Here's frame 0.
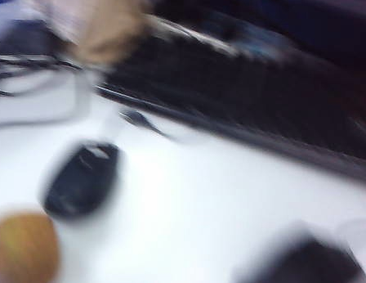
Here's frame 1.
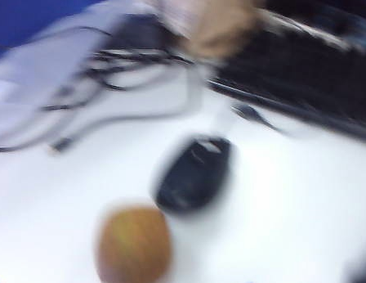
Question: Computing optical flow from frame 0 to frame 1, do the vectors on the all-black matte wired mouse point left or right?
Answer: Right

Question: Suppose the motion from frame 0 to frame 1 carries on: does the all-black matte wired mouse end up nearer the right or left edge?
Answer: Right

